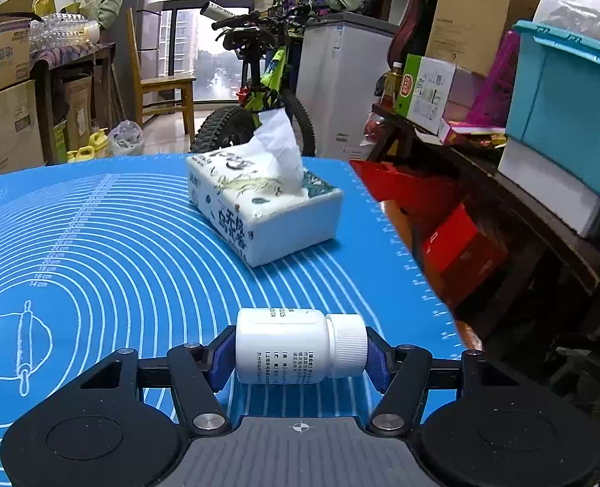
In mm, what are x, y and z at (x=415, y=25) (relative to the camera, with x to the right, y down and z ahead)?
(395, -766, 800)

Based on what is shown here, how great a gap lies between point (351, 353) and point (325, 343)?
0.012 metres

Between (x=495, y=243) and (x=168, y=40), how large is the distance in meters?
2.973

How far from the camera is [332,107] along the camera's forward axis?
3.932 feet

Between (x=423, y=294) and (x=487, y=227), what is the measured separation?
0.570 metres

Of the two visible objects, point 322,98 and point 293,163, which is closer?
point 293,163

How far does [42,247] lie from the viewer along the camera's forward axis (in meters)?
0.222

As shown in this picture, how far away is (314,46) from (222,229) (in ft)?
4.807

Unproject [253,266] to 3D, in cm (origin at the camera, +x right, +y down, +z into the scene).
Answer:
(-3.6, 1.7, 23.3)

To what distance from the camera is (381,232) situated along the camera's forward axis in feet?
1.002

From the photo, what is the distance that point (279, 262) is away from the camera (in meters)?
0.247

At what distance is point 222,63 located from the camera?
2.515 meters

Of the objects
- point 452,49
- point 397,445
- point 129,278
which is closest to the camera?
point 397,445

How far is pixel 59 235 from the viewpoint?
9.45 inches

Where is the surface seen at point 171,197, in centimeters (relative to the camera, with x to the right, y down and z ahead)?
(-14.2, -5.3, 31.4)

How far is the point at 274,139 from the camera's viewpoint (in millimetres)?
226

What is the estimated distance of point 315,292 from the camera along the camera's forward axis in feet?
0.735

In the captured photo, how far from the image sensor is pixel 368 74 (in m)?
1.101

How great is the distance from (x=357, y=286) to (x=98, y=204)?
11.51 inches

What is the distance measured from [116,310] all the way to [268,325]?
13.2cm

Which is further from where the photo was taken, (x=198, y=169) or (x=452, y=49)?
(x=452, y=49)

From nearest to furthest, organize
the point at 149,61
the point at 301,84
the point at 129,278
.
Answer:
1. the point at 129,278
2. the point at 301,84
3. the point at 149,61
